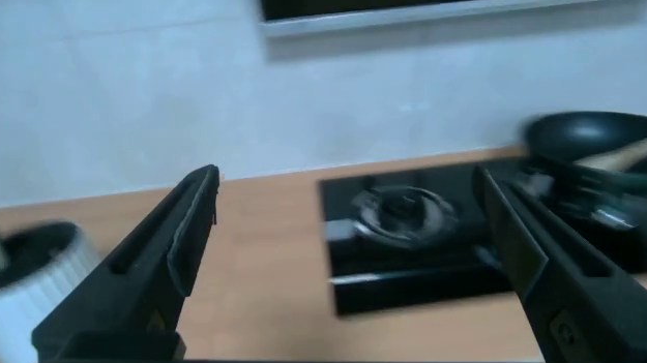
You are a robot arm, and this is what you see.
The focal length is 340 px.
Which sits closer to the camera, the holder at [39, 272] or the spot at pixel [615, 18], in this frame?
That's the holder at [39, 272].

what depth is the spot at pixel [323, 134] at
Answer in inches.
Depth: 37.2 in.

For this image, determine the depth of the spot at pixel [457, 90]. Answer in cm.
The camera is 90.2 cm from the spot at pixel [457, 90].

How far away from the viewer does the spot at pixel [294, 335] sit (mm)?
It's about 535 mm away.

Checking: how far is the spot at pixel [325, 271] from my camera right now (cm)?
Its depth is about 63.4 cm.

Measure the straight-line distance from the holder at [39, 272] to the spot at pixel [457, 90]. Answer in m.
About 0.926 m, straight-line.

